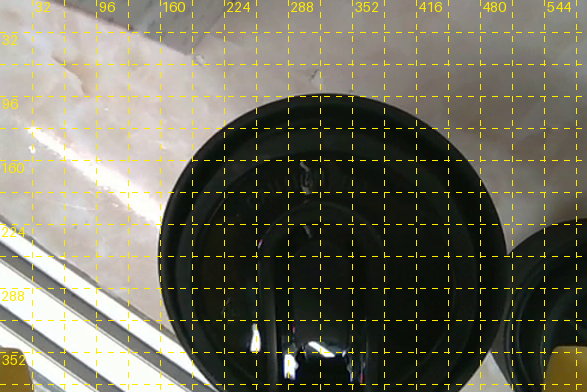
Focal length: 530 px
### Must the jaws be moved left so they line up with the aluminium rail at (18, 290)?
Yes.

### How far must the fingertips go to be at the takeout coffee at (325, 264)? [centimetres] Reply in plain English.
I estimate 3 centimeters.

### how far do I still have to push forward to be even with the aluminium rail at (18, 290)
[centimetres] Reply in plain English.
The aluminium rail at (18, 290) is 15 centimeters ahead.

